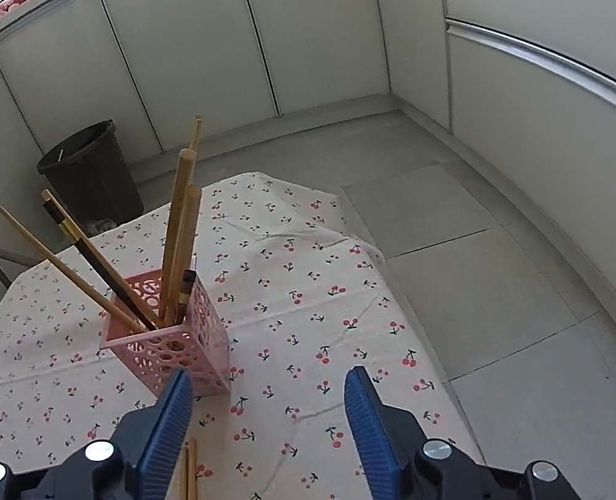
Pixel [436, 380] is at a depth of 288 mm.
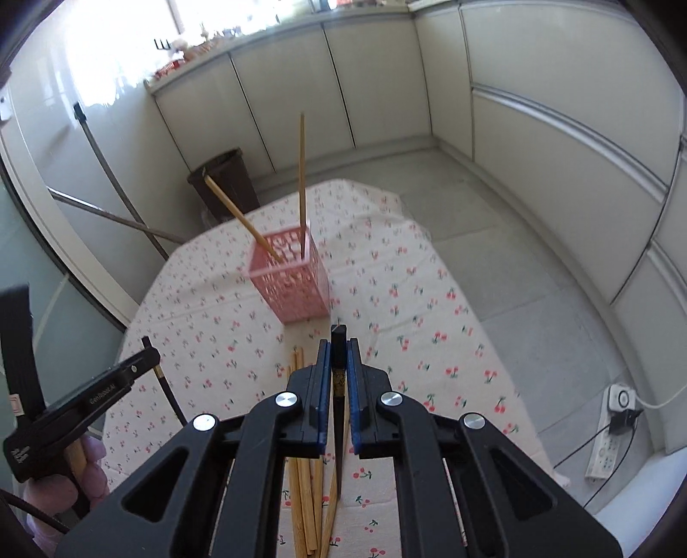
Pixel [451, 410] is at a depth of 226 mm.
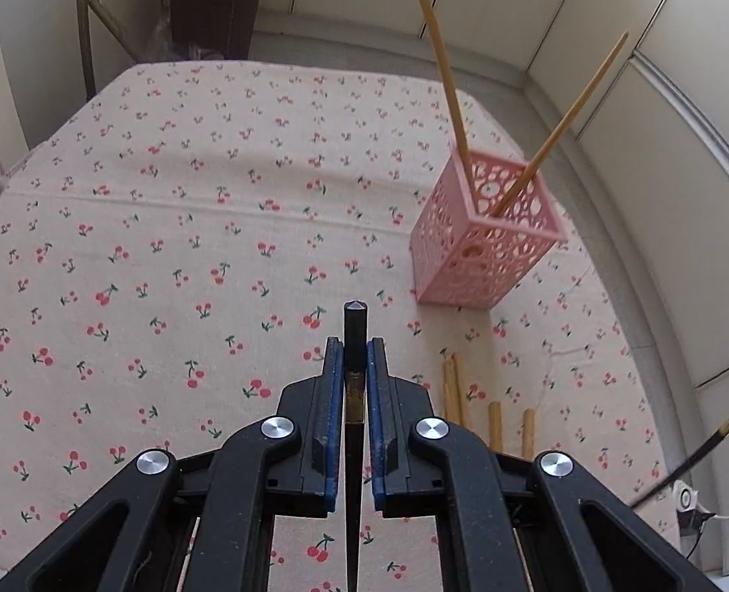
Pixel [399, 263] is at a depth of 322 mm.
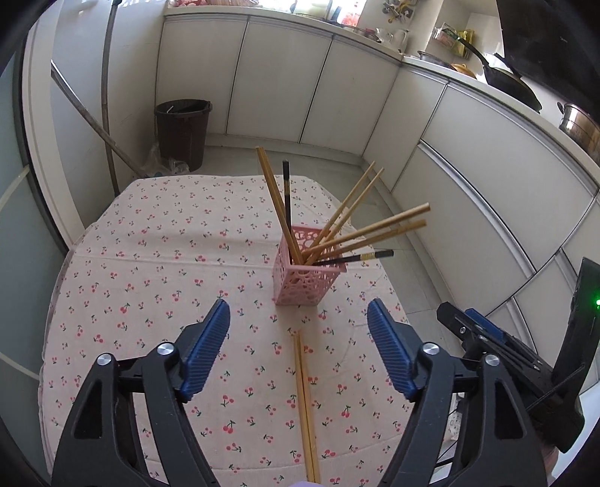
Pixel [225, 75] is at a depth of 821 mm.
